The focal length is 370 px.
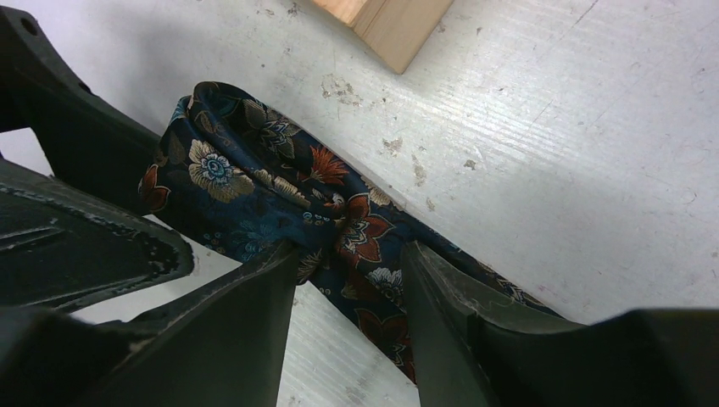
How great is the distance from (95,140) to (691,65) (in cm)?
23.5

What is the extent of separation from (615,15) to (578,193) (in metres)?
0.062

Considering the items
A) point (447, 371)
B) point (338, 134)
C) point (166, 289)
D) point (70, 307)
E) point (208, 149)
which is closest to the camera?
point (447, 371)

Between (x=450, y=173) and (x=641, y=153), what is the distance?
0.064 m

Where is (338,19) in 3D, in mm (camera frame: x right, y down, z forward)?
(-5, -53, 105)

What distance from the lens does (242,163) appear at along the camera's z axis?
0.135m

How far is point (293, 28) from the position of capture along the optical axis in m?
0.173

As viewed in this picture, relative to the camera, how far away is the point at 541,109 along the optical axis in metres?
0.134

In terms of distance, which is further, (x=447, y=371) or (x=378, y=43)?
(x=378, y=43)

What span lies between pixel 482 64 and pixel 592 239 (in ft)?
0.250

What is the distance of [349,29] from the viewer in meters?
0.107

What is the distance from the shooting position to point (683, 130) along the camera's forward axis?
0.118 meters

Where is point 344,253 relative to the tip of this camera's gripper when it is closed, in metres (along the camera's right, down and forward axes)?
(-0.002, 0.002, 0.002)

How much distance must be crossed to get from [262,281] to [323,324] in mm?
84

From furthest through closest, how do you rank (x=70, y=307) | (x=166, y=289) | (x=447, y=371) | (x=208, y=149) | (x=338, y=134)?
(x=166, y=289) → (x=338, y=134) → (x=208, y=149) → (x=70, y=307) → (x=447, y=371)

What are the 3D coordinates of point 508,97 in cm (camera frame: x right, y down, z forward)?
(5.7, -4.0, 13.8)

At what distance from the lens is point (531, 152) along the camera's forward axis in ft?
0.447

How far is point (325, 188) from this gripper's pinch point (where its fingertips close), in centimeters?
2.6

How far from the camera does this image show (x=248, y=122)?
0.158 metres

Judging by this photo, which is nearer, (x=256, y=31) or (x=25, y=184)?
(x=25, y=184)

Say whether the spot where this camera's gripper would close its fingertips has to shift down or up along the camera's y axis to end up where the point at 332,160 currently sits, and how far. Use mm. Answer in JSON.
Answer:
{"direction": "up", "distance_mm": 36}

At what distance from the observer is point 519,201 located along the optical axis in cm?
13.9

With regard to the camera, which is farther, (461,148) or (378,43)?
(461,148)

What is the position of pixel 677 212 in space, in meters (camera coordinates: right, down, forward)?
(0.106, 0.003, 0.120)

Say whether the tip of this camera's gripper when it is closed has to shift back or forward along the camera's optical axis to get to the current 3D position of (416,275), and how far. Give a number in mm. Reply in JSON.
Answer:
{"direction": "back", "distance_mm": 31}

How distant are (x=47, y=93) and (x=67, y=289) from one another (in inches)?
4.01

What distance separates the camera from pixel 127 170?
17.5 centimetres
